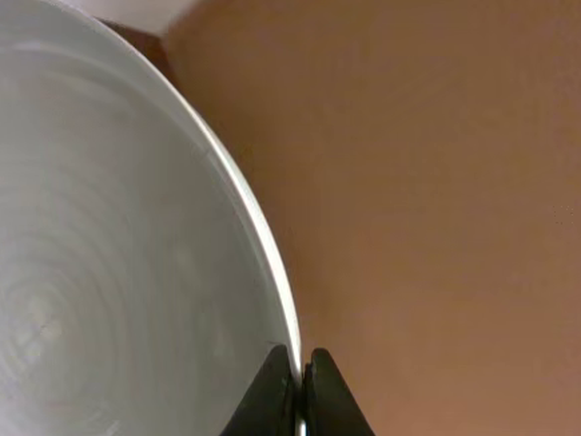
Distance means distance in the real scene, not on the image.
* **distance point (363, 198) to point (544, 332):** 10 inches.
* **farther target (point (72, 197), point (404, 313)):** Point (404, 313).
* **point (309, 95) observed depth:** 23 inches.
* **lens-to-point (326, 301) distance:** 24 inches.
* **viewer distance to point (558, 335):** 18 inches.
